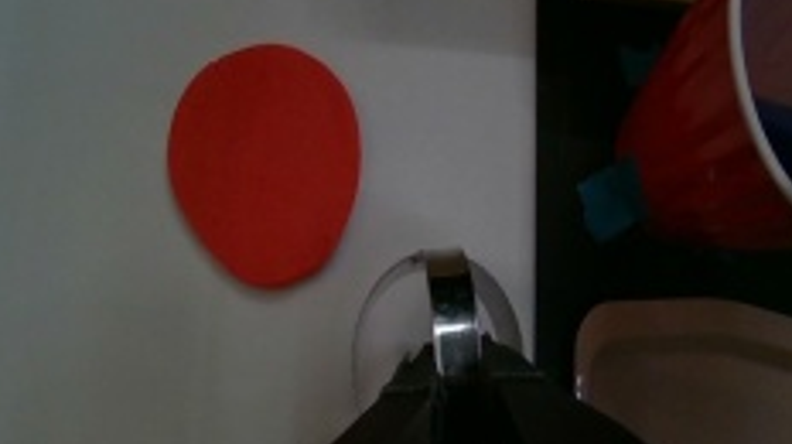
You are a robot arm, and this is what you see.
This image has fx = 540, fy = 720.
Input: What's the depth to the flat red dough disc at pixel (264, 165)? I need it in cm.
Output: 21.8 cm.
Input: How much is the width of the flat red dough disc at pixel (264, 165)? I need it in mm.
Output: Around 77 mm, I'd say.
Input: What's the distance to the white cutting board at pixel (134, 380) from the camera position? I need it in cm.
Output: Approximately 21.3 cm.
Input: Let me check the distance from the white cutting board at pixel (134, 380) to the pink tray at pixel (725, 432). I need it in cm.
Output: That's roughly 25.5 cm.
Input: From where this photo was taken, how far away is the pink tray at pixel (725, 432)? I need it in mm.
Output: About 240 mm from the camera.
